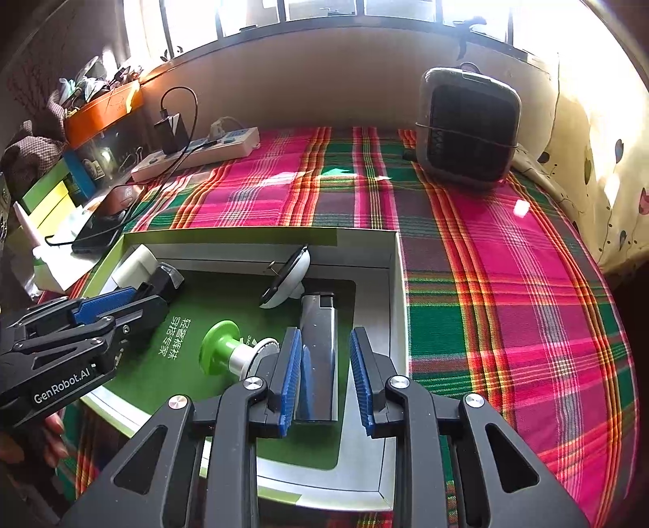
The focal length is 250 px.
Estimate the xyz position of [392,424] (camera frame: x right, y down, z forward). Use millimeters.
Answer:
(22, 47, 65)

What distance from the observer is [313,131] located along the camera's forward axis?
37.8 centimetres

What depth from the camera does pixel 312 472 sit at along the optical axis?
0.313 feet

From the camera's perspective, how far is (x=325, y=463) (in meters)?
0.098

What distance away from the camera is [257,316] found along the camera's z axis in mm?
157

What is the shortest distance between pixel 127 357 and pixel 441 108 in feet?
1.175

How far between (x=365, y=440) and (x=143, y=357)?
0.514ft

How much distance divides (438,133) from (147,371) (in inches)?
13.19

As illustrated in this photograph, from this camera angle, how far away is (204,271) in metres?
0.185

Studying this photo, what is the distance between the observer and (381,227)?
20.6 centimetres

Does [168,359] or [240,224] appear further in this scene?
[240,224]

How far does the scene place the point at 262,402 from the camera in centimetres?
7.2

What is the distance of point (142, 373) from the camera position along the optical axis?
13.1 centimetres

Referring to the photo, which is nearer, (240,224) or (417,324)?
(417,324)

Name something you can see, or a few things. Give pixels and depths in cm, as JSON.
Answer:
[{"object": "grey heater", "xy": [469, 130], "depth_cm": 19.5}, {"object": "silver lighter", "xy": [321, 345], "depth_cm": 13.0}, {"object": "green-and-white knob", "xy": [227, 349], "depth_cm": 11.5}, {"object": "plaid cloth", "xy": [507, 284], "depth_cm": 15.6}]

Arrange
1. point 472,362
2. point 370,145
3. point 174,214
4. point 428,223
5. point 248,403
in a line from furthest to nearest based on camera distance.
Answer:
point 370,145, point 174,214, point 428,223, point 472,362, point 248,403

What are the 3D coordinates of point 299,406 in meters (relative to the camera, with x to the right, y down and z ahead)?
(-0.011, 0.065, 0.109)

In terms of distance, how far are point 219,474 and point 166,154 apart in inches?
18.65
